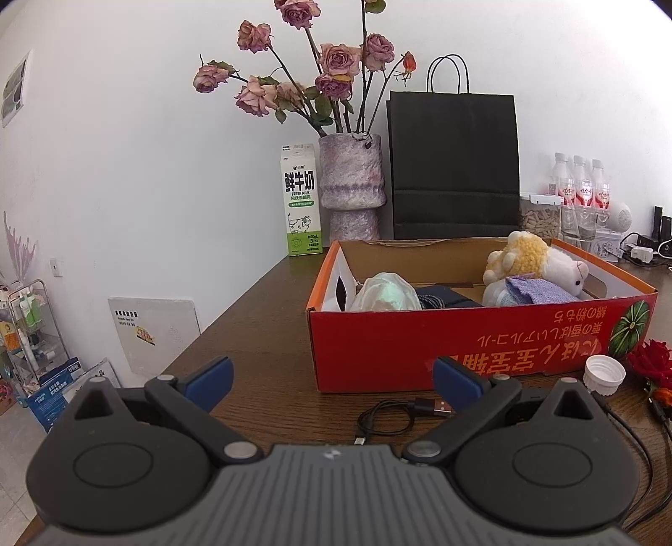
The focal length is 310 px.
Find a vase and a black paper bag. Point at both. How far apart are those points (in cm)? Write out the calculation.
Vase: at (351, 158), depth ~ 55.3 cm
Black paper bag: at (453, 145), depth ~ 52.7 cm
Difference across the image ~ 19.8 cm
Depth difference = 55.3 - 52.7 = 2.6 cm
Total distance = sqrt(difference across the image**2 + depth difference**2) = sqrt(19.8**2 + 2.6**2) = 20.0 cm
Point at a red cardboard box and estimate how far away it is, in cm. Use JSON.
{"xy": [381, 351], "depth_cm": 21.0}
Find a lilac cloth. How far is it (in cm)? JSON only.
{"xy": [526, 290], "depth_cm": 24.8}
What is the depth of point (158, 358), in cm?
98.0
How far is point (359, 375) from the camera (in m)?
0.220
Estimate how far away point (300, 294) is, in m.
0.443
